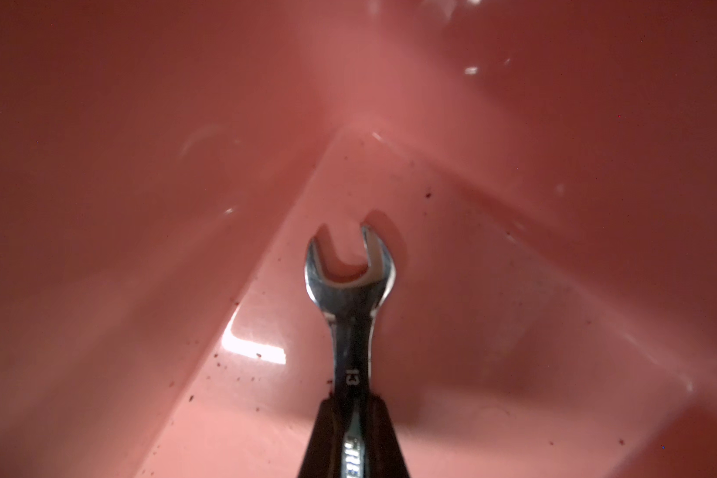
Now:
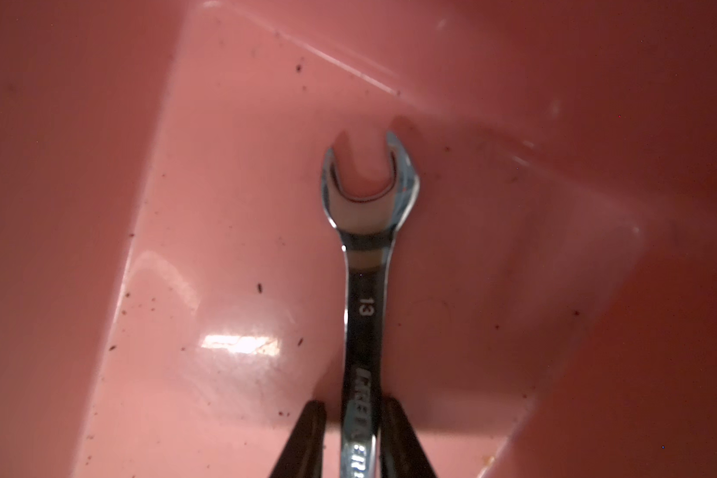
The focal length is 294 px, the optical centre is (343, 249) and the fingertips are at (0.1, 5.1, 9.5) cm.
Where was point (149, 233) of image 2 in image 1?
[250, 306]
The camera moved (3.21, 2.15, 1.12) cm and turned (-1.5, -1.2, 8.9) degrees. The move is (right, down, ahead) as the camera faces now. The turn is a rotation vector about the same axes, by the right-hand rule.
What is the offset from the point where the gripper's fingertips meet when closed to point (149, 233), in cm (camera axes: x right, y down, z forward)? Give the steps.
Same point in image 1: (250, 306)
Lens distortion: small
Corrected for the turn = (250, 306) rotated by (1.5, 1.2, -8.9) degrees = (266, 311)
Parallax in x = 266 - 149 = 117 px
Pixels from centre = 266 - 343 = -77 px
Depth = (focal length * move right - pixels from centre * move ahead) / parallax = (294 * 3.21 - (-77) * 1.12) / 117 = (943.74 - (-86.24)) / 117 = 1029.98 / 117 = 8.8 cm
Right of the camera = (x - centre x) * depth / focal length = (149 - 343) * 8.8 / 294 = -5.8 cm
Down from the camera = (y - centre y) * depth / focal length = (233 - 249) * 8.8 / 294 = -0.5 cm
Offset = (right, down, depth) - fingertips = (-5.8, -0.5, 8.8) - (0.1, 5.1, 9.5) = (-5.9, -5.6, -0.7) cm
Would the fingertips close on that exact spot? no
